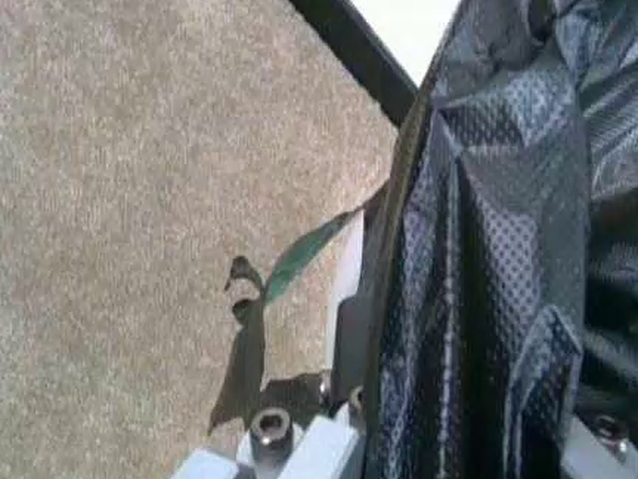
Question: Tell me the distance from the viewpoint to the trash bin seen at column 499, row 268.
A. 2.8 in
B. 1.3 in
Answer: A

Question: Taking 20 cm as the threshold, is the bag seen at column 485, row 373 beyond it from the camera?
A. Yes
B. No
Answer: B

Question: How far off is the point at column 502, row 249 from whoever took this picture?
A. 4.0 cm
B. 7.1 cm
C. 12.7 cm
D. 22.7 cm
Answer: B

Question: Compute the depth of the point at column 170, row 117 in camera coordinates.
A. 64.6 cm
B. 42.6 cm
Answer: B

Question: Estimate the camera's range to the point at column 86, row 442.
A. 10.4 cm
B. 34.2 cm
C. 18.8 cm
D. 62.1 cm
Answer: B

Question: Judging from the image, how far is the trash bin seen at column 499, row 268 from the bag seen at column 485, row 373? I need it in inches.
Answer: 0.5 in

